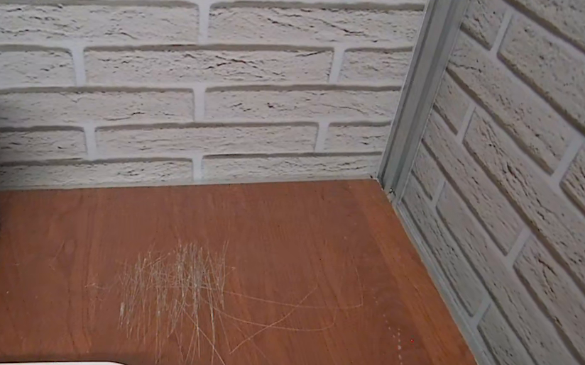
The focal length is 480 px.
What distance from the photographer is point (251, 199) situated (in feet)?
2.090

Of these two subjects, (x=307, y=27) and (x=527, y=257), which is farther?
(x=307, y=27)

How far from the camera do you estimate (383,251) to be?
0.591 meters

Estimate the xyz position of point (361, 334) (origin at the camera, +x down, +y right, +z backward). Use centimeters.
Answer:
(14.7, 6.9, -48.6)

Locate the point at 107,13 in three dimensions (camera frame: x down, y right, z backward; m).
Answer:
(-0.172, -0.208, -0.545)

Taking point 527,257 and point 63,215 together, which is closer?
point 527,257

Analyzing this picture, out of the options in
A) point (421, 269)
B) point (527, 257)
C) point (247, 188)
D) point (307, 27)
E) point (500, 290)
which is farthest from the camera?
point (247, 188)

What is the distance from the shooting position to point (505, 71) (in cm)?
53.8

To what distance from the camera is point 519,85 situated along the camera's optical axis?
518 mm

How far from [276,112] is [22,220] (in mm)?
345

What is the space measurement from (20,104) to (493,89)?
21.09 inches

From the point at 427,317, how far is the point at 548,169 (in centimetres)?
17.2

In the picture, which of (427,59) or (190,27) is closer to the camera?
(190,27)

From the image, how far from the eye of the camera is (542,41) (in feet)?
1.624

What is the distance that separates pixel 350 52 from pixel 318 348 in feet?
1.149

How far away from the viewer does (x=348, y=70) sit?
0.650 meters

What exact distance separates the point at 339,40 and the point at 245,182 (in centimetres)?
21.2

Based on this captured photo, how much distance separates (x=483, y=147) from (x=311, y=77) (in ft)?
0.717

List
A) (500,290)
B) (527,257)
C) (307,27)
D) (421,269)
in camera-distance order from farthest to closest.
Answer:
(307,27) > (421,269) > (500,290) > (527,257)

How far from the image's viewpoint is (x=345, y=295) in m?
0.525

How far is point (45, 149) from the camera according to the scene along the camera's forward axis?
0.600 meters

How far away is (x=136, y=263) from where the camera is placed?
51.5 centimetres

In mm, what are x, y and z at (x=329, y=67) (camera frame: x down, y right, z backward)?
(-129, 41, -643)
